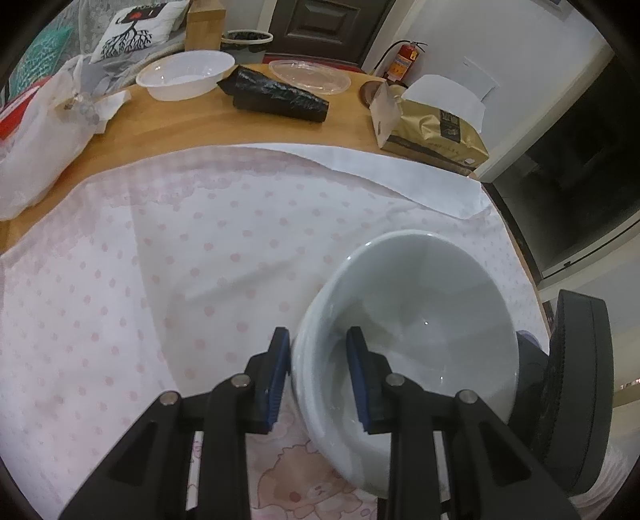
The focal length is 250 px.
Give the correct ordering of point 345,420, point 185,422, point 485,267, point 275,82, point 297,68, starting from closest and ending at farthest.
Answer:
point 185,422 → point 345,420 → point 275,82 → point 485,267 → point 297,68

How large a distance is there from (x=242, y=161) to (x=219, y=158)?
0.023 meters

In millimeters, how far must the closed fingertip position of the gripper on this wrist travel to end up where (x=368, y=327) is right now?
36

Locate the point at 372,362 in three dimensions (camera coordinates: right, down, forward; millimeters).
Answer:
(21, 36, 91)

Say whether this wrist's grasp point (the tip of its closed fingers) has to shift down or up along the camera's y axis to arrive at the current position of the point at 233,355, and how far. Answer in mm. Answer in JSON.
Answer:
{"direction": "down", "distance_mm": 20}

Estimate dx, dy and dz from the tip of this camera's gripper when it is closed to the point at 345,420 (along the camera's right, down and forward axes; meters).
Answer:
(0.015, 0.047, -0.014)

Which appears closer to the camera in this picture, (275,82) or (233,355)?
(233,355)

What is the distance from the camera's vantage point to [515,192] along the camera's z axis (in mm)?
1515

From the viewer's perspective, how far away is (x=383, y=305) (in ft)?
0.498

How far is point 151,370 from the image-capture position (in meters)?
0.123

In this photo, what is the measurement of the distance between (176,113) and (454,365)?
0.373 m

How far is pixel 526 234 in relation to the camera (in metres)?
1.300

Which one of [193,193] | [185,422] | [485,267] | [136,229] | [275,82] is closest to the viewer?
[185,422]

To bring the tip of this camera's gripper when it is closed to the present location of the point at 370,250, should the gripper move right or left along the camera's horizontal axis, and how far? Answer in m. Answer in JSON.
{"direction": "right", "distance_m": 0.026}

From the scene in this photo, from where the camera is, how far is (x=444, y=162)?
28.1 centimetres

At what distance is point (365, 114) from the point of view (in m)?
0.311

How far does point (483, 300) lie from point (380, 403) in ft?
0.330

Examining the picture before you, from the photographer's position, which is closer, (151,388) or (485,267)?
(151,388)

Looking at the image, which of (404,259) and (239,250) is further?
(239,250)

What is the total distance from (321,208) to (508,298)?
0.273 m

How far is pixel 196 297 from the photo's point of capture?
15.2 centimetres

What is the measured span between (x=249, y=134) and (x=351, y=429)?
0.276 metres

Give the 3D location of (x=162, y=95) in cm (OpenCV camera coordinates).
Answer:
(-19.8, -22.3, 20.1)

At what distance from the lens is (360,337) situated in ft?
0.360

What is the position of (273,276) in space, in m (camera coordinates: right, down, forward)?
(-0.033, 0.004, 0.175)

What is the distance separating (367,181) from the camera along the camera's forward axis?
0.237 m

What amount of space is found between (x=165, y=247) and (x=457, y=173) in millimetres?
370
